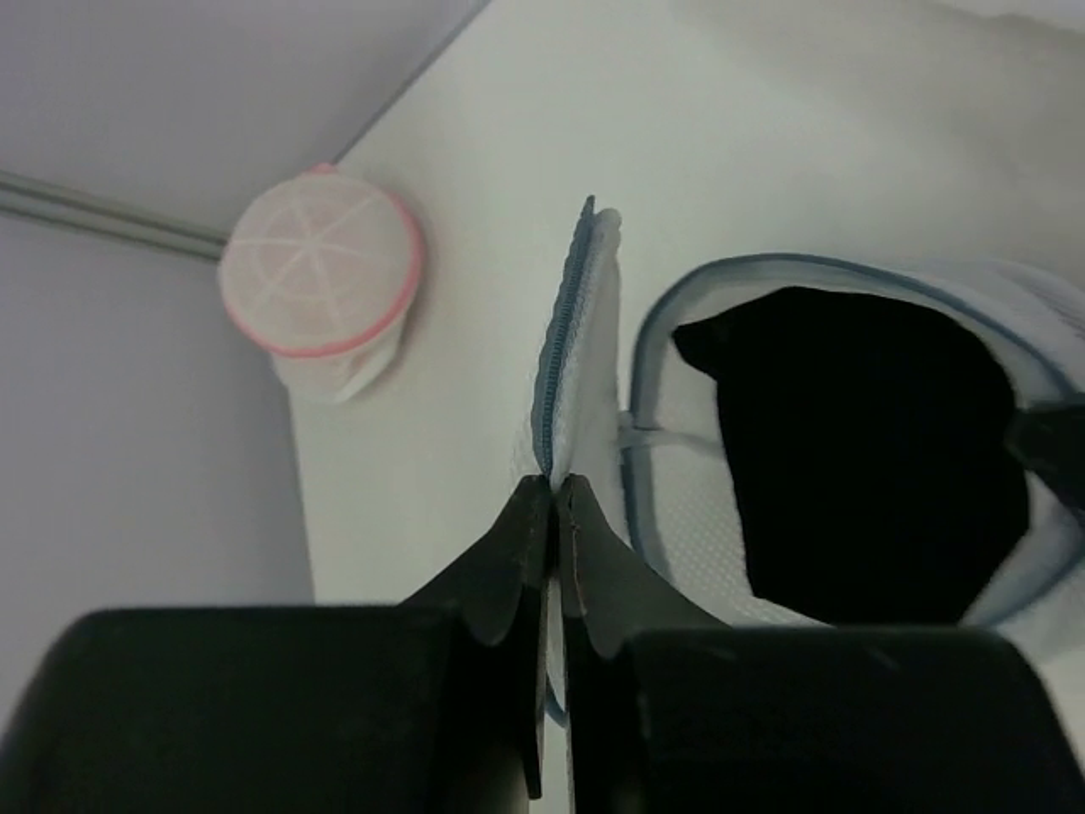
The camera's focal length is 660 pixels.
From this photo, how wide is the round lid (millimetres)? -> I'd estimate 151 mm.
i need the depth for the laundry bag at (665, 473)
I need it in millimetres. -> Roughly 353 mm from the viewpoint.
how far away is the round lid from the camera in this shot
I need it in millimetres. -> It's roughly 499 mm from the lens.
